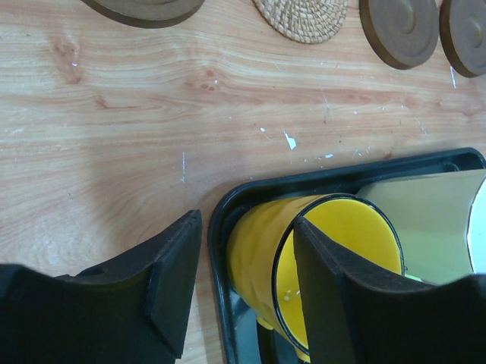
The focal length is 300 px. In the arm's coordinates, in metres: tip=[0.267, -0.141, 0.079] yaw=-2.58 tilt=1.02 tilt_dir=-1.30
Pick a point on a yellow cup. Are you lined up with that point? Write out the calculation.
Yellow cup: at (258, 254)
Where the gripper would land, going straight down: (211, 217)
Offset right in the image: about 0.014 m
Offset up in the image: about -0.018 m
Image right, in the arm's axes = (cos(yaw), sin(yaw)) = (cos(-2.58), sin(-2.58)) = (-0.846, -0.533)
Image up, in the arm's axes = (-sin(yaw), cos(yaw)) = (0.533, -0.846)
Move = offset right * image right + offset up * image up = 0.014 * (-0.846, -0.533) + (-0.018) * (0.533, -0.846) = (-0.021, 0.008) m
Goal = tip + move = (0.267, -0.141) + (-0.021, 0.008) = (0.246, -0.133) m
Distance to move = sqrt((-0.021)^2 + 0.008^2) = 0.022 m
Lined up (within 0.02 m)? 0.022 >= 0.02, so no
